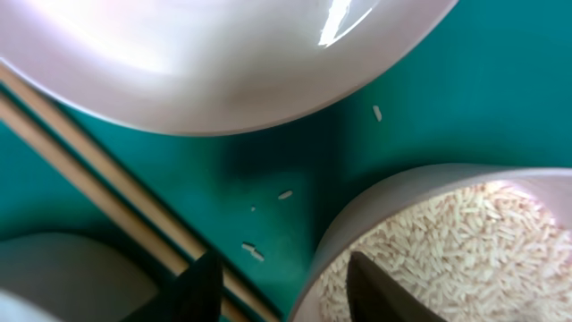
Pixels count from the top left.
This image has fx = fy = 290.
Q1. Which gripper side, left or right, should face the thin light-wood chopstick @ (14, 117) for a sideways push, as the camera sees it?
[a] right
[b] left
A1. [b]

Q2. If only the left half of the picture were blacked out, would the white bowl @ (199, 67) be mostly blacked out too?
[a] yes
[b] no
A2. [a]

